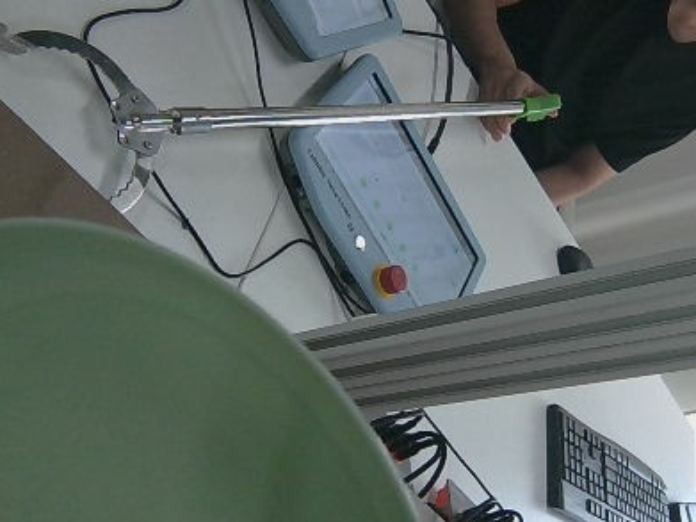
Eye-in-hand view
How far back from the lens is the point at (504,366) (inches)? Approximately 18.0 in.
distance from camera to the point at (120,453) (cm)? It's roughly 22.5 cm from the lens.
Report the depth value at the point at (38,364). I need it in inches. It's 8.9 in away.
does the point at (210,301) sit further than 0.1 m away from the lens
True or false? true
